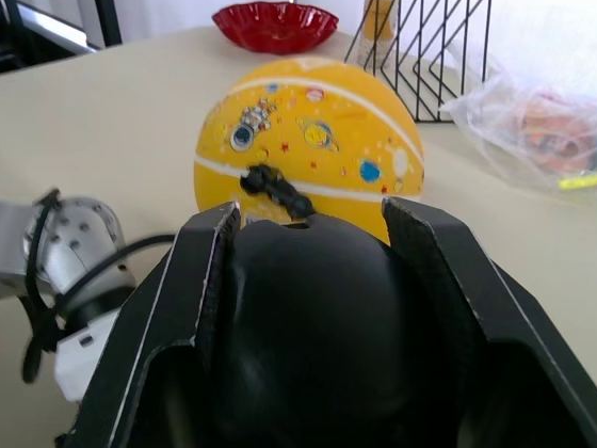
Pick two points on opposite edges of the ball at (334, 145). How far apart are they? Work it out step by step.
Real size ~ 16.6 cm
Edges: (203, 123), (423, 161)
Apparent size = sqrt((423 - 203)**2 + (161 - 123)**2) = 223 px
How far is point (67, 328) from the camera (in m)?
0.239
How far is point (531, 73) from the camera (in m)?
0.676
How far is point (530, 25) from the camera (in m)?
0.654
